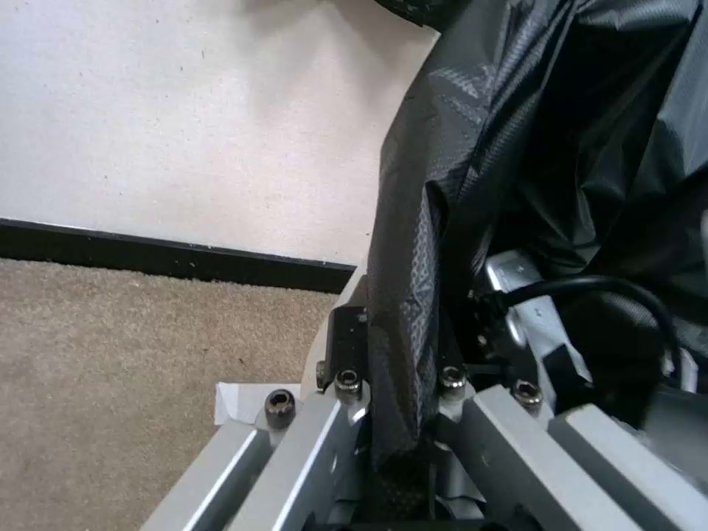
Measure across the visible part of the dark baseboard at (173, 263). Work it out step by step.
Real size ≈ 5.3 cm
Edges: (172, 276), (177, 242)
Size in pixels = √((177 - 172)² + (276 - 242)²) = 34 px
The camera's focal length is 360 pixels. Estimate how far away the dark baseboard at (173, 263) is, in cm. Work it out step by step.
Distance = focal length · real size / size in pixels = 360 · 5.3 / 34 = 56.1 cm
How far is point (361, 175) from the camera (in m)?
0.569
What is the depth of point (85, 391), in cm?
46.4
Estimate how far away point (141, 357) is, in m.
0.513
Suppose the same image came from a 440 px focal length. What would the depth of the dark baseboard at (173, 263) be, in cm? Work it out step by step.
Distance = focal length · real size / size in pixels = 440 · 5.3 / 34 = 68.6 cm
